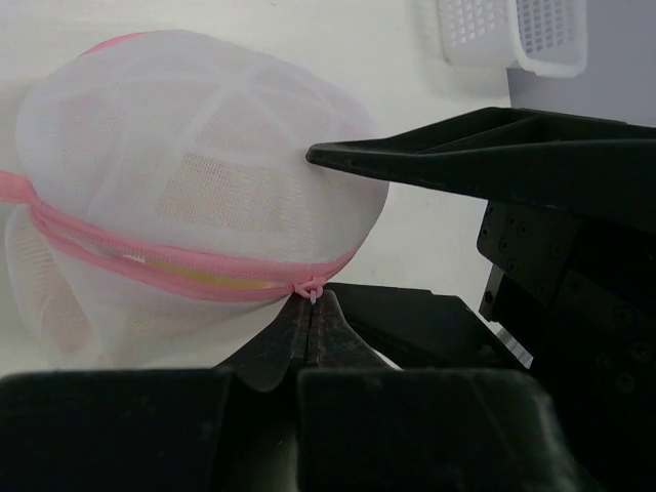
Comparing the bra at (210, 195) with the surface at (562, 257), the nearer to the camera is the surface at (562, 257).
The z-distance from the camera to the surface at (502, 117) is 15 cm.
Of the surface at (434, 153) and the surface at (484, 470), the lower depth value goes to the surface at (484, 470).
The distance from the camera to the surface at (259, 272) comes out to 14 cm.
